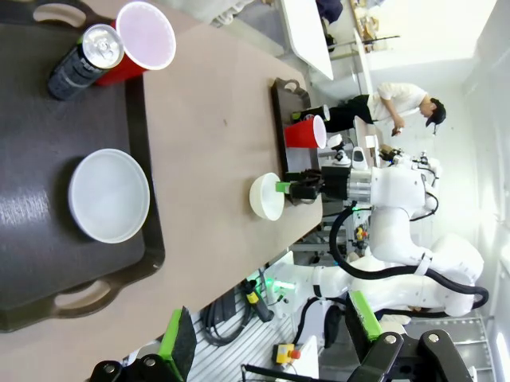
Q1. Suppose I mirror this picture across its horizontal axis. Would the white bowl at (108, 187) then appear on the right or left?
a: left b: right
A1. a: left

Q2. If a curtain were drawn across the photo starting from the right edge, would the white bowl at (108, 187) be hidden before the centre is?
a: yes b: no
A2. b: no

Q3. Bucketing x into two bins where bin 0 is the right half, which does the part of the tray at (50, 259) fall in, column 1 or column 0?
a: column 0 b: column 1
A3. b: column 1

